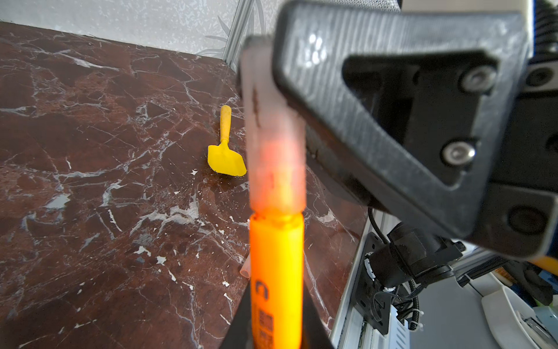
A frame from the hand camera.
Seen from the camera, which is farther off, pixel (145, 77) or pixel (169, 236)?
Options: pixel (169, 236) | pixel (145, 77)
pixel (145, 77)

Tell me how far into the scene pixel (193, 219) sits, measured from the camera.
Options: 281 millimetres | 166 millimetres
281 millimetres

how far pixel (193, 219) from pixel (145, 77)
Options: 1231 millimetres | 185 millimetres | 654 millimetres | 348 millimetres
348 millimetres

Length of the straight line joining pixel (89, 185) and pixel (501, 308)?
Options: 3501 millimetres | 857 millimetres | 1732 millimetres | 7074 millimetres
857 millimetres

